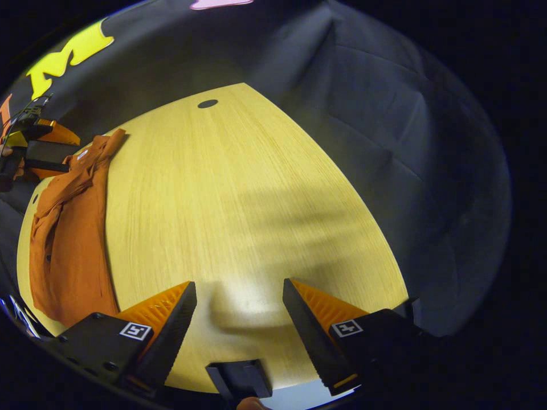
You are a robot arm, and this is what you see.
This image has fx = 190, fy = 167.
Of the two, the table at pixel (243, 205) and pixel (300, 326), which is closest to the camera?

Pixel (300, 326).

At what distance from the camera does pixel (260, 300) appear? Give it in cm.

Around 16.0 centimetres.

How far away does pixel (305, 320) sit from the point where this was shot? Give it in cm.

Around 9.2 centimetres.

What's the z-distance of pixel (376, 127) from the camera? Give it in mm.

Around 459 millimetres.

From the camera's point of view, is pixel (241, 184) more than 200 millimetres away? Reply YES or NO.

YES.

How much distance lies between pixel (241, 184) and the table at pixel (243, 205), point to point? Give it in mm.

Around 36 millimetres.

